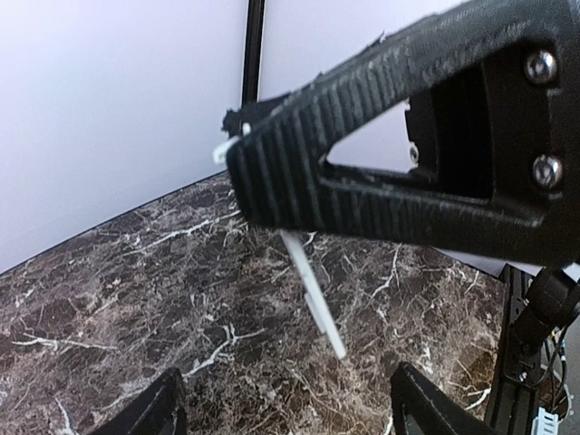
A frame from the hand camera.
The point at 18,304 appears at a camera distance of 34.5 cm.
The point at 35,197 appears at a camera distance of 43.7 cm.
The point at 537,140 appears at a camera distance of 4.7 cm.
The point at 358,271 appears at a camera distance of 50.5 cm.
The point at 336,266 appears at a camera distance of 51.2 cm.
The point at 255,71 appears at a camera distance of 75.1 cm.
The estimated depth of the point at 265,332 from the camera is 38.6 cm.
